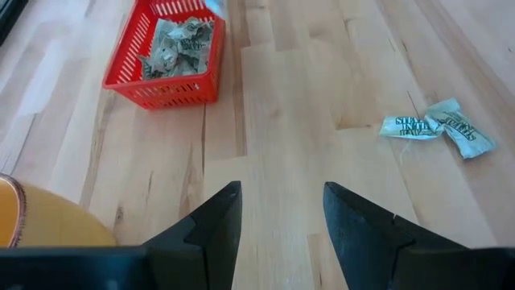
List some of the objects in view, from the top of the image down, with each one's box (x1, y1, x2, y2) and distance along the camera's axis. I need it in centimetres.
red plastic basket: [103, 0, 225, 110], 27.9 cm
white green candy wrapper: [380, 98, 496, 159], 22.8 cm
yellow cup: [0, 174, 116, 247], 14.6 cm

